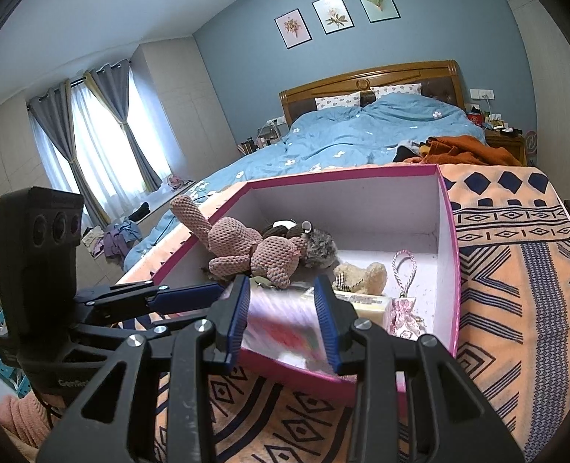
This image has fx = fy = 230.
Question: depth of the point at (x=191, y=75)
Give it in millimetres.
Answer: 2159 mm.

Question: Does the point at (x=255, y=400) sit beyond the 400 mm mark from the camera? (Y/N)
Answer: N.

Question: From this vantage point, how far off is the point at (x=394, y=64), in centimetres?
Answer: 135.7 cm.

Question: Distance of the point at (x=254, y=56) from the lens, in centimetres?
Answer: 194.1 cm.

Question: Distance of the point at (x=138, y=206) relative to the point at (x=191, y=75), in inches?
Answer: 67.5 in.

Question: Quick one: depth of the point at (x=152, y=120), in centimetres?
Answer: 213.2 cm.

